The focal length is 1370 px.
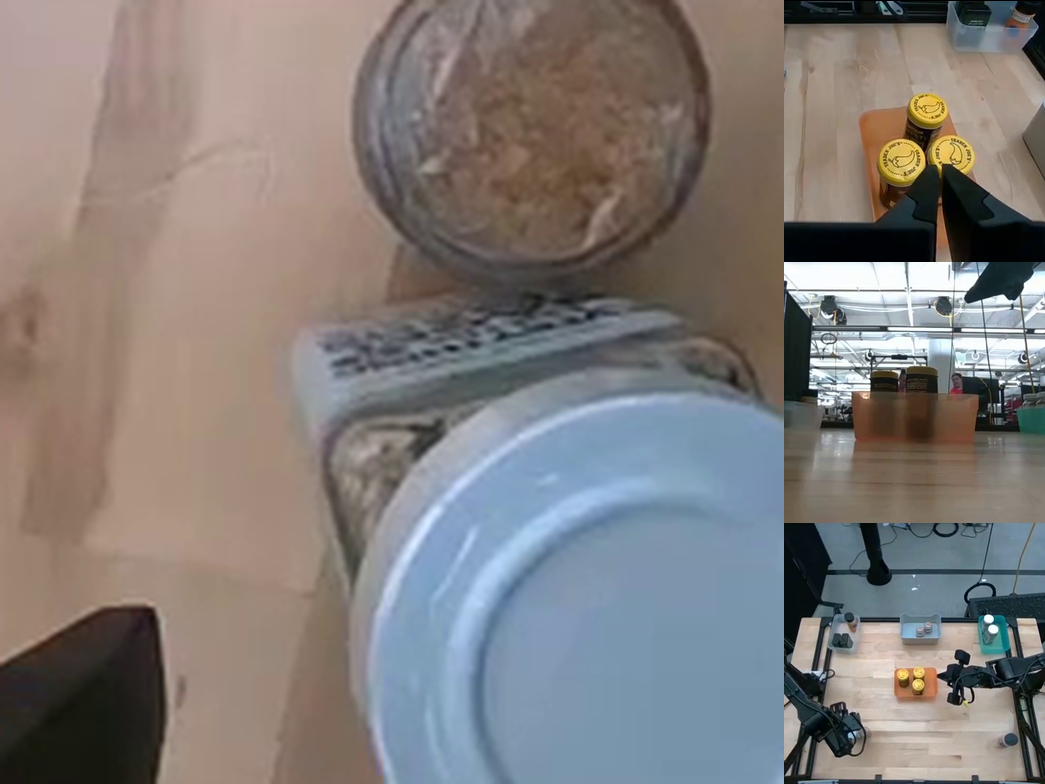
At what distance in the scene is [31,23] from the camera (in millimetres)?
199

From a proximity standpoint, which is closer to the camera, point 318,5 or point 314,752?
point 318,5

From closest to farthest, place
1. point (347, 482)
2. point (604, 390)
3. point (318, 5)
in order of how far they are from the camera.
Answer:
point (604, 390) < point (347, 482) < point (318, 5)

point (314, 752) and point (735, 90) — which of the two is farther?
point (314, 752)

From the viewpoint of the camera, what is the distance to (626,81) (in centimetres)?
14.7

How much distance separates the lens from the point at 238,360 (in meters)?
0.208

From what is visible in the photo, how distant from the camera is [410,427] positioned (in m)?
0.128

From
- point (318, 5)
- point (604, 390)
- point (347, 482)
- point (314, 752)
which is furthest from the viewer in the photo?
point (314, 752)

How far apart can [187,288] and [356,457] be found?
0.084 m

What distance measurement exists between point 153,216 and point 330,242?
1.04 inches

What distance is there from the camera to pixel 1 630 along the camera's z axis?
21.7 centimetres

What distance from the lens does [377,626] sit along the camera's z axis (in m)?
0.102

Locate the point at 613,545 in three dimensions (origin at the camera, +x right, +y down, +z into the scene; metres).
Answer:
(0.016, 0.011, 0.101)

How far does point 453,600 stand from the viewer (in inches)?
3.99

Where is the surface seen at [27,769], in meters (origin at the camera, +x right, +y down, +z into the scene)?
(-0.022, 0.023, 0.082)

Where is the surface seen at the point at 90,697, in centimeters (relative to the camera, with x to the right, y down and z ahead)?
(-2.0, 2.1, 9.2)

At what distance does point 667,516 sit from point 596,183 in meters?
0.056

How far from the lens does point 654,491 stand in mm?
100

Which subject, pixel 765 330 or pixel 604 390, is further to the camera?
pixel 765 330

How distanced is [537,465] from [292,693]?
5.08 inches

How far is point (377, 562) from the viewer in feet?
0.348

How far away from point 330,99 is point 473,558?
115mm

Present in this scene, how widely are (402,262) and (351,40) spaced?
0.033m
